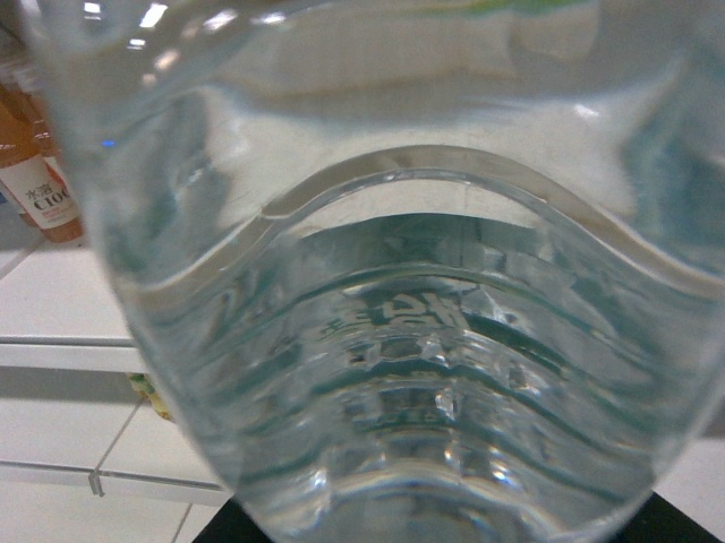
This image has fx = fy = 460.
Question: I'd like to know which is nearer the camera: pixel (244, 506) or pixel (7, 123). Answer in a sentence.
Answer: Of pixel (7, 123) and pixel (244, 506), the one nearer the lens is pixel (244, 506).

Question: Is pixel (137, 450) further back in the scene than pixel (628, 523)? (Y/N)
Answer: Y

Question: Give an estimate of the distance between pixel (187, 474) and pixel (628, 523). Answer in a sentence.
Answer: The direct distance between pixel (187, 474) and pixel (628, 523) works out to 660 mm.

Question: From where this photo was taken, how far away is pixel (187, 474)? Answer in a sentence.
Answer: The depth of pixel (187, 474) is 616 mm.

Question: distance camera pixel (161, 450)
Answer in a sentence.
Answer: The distance from the camera to pixel (161, 450) is 652 mm.

Question: how far is pixel (56, 229) from pixel (161, 450) in real life
Answer in a sentence.
Answer: The direct distance between pixel (161, 450) and pixel (56, 229) works out to 338 mm.

Question: Pixel (56, 229) is how far from the camera? Answer in a sentence.
Answer: In this image, the depth of pixel (56, 229) is roughly 556 mm.

Question: So how far is pixel (244, 506) from pixel (137, 450)? Answer in a sentence.
Answer: The distance of pixel (244, 506) from pixel (137, 450) is about 694 mm.

